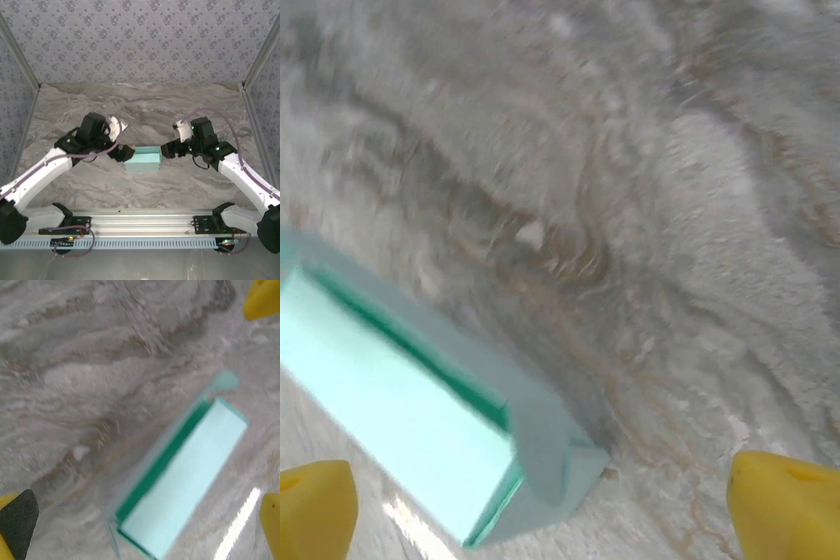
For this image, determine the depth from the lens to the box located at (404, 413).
181 mm
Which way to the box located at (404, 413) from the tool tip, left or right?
left
